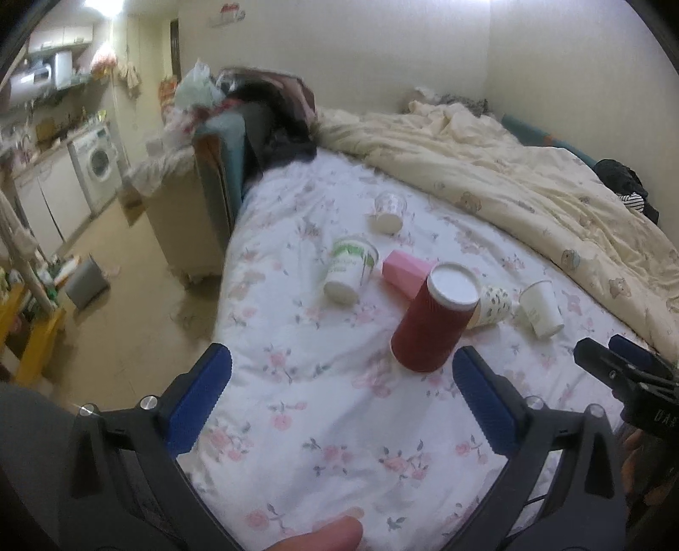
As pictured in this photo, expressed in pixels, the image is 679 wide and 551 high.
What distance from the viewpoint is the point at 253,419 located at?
226 millimetres

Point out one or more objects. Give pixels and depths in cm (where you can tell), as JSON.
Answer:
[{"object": "grey bin", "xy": [87, 282]}, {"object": "red ribbed paper cup", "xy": [433, 318], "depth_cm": 24.7}]

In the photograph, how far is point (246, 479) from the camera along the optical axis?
0.559 ft

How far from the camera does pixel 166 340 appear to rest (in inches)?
32.30

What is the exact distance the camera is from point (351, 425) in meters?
0.243

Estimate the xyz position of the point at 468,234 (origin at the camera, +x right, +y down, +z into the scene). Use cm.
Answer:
(28.6, -8.4, 53.4)

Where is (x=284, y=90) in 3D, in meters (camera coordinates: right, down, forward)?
(-0.272, -0.872, 1.009)

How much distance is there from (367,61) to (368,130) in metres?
0.887

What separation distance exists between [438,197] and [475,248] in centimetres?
20.9

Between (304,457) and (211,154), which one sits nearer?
(304,457)

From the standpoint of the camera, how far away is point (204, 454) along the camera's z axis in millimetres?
181

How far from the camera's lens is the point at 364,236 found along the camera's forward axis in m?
0.506

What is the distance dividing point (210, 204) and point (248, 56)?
129.4 centimetres

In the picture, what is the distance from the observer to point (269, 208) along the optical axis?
0.535 metres

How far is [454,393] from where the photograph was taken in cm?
27.4

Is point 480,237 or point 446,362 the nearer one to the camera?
point 446,362

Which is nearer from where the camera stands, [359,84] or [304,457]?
[304,457]

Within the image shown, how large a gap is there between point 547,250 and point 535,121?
4.017 ft
